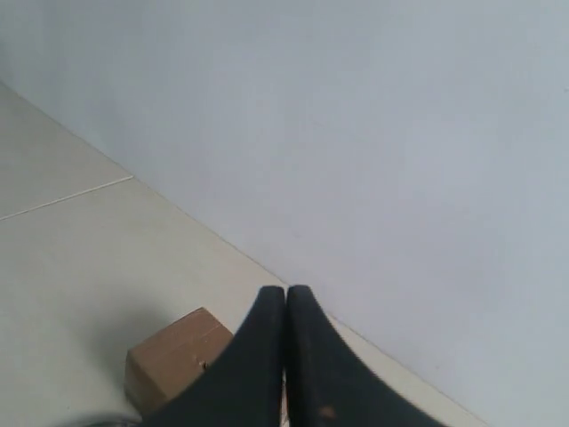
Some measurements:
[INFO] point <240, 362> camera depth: 7.9 cm.
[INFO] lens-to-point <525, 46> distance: 52.6 cm.
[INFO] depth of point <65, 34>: 116.2 cm.
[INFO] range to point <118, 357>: 73.0 cm.
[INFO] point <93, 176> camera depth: 117.4 cm.
